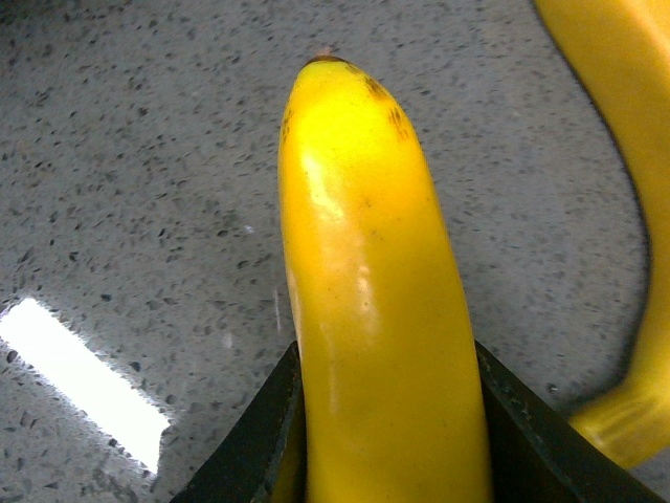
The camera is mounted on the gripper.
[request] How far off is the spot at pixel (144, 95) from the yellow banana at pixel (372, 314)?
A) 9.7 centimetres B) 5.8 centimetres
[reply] A
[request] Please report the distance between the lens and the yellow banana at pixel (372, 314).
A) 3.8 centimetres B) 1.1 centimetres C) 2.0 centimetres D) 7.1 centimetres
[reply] D
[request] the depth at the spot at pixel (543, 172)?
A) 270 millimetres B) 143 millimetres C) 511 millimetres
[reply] B
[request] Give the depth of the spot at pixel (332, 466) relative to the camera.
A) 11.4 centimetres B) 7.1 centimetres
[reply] B
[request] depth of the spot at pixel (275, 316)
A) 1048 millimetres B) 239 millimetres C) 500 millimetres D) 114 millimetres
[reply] D
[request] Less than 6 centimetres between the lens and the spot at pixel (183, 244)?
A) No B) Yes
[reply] A
